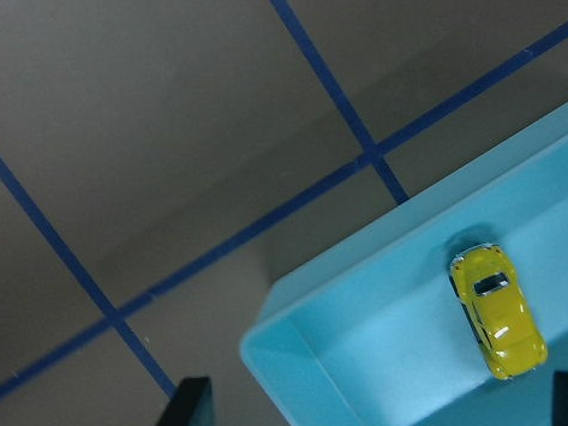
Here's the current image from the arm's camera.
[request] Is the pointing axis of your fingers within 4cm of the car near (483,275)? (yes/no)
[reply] No.
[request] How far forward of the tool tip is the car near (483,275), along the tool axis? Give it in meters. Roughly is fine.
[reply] I'd say 0.25m.
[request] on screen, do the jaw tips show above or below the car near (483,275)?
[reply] In the frame, the jaw tips are below the car near (483,275).
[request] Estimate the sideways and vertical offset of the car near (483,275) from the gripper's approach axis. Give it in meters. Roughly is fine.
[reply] Move 0.09m right and 0.03m down.
